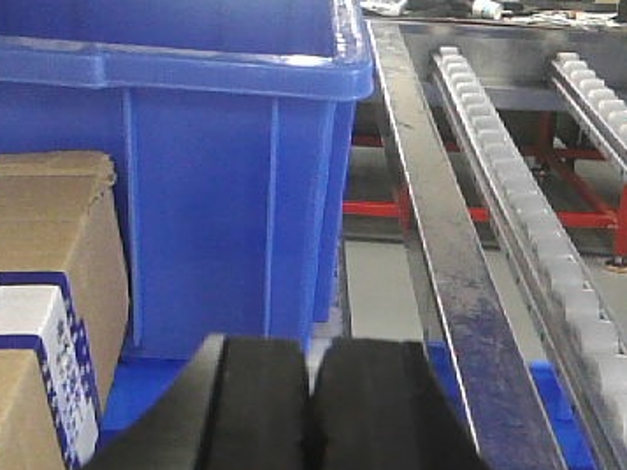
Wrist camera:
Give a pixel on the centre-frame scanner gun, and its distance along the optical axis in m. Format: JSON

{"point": null, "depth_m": null}

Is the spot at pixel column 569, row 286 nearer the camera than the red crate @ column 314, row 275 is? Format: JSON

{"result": null}

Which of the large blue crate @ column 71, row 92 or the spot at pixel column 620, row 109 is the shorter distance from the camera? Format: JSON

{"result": "large blue crate @ column 71, row 92"}

